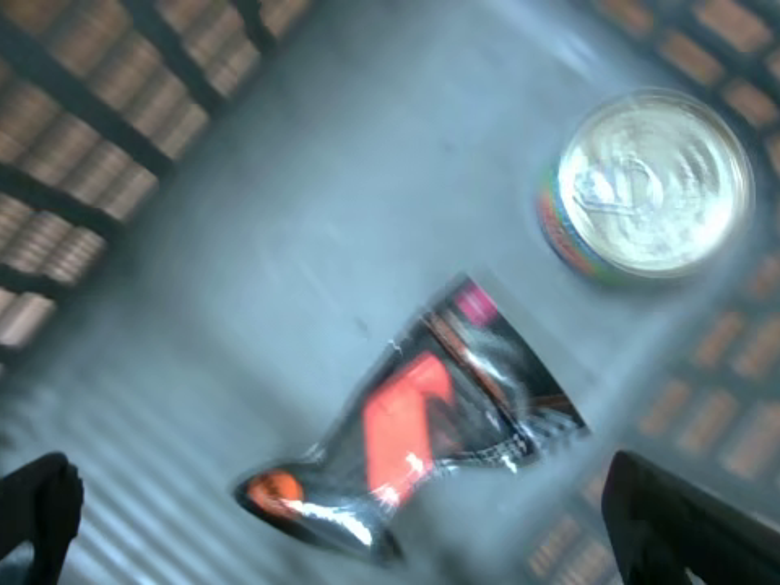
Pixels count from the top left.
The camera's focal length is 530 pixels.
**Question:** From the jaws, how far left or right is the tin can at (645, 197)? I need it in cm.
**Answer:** right: 14.3

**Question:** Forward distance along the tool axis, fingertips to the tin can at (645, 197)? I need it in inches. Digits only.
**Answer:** 6.7

